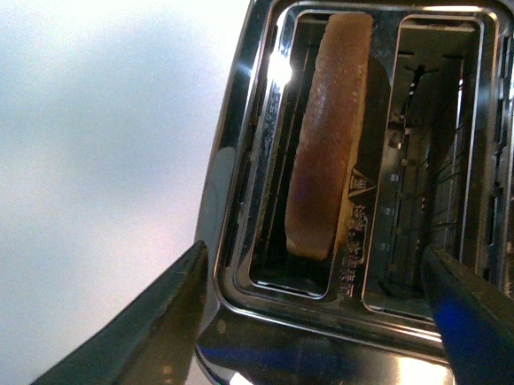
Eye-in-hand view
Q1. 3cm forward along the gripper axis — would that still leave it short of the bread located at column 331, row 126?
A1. Yes

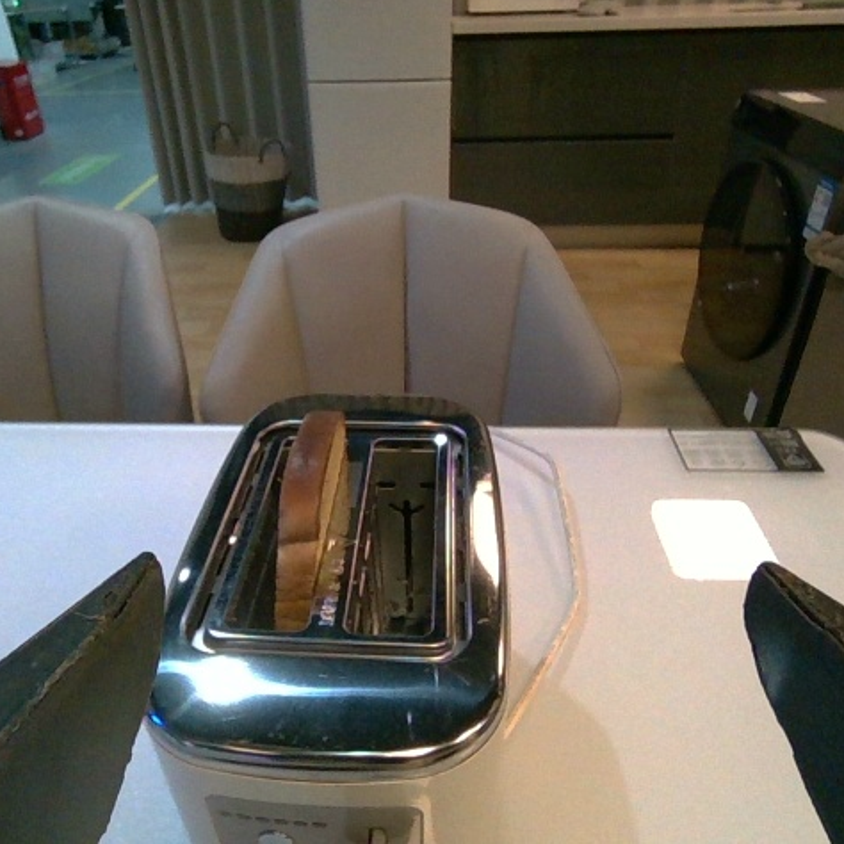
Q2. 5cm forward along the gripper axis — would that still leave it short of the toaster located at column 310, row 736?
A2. Yes

